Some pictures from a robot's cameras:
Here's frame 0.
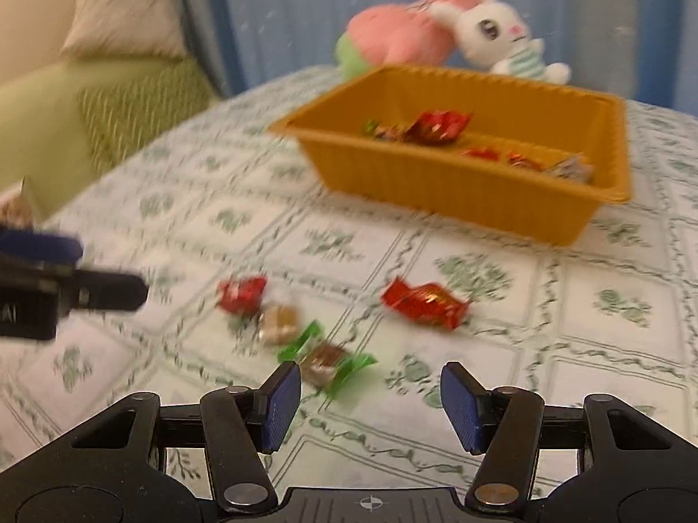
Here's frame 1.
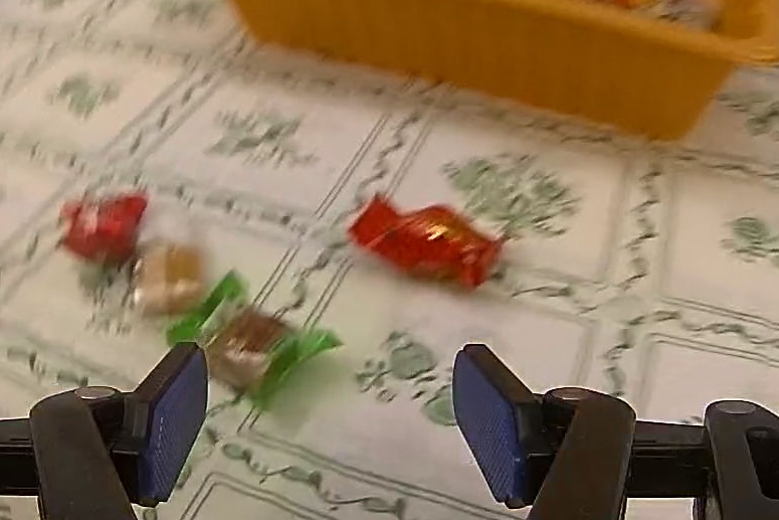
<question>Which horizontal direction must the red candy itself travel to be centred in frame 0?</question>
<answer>right</answer>
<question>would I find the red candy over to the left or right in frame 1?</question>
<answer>left</answer>
